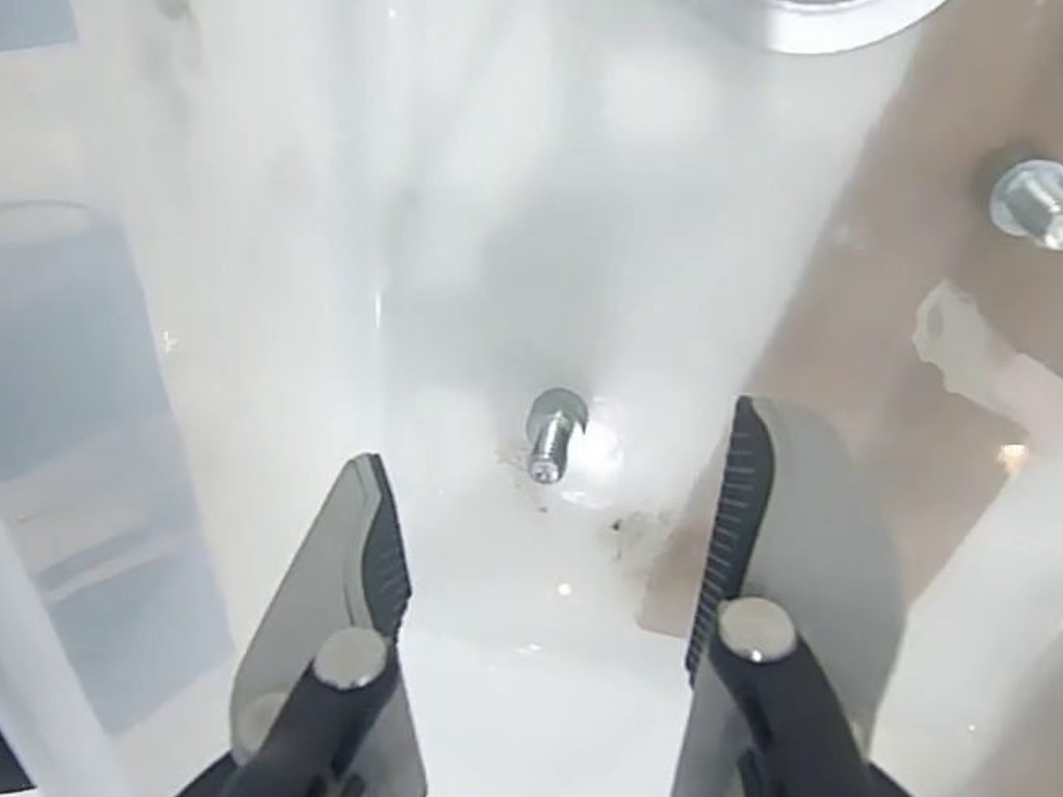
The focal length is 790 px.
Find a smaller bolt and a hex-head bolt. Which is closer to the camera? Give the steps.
Smaller bolt: at (551, 435), depth ≈ 16.7 cm
Hex-head bolt: at (1037, 199), depth ≈ 12.1 cm
Compare the depths: 12.1 < 16.7
Closer to the camera: hex-head bolt
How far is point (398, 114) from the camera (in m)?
0.135
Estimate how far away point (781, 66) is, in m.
0.125
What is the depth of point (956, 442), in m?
0.166
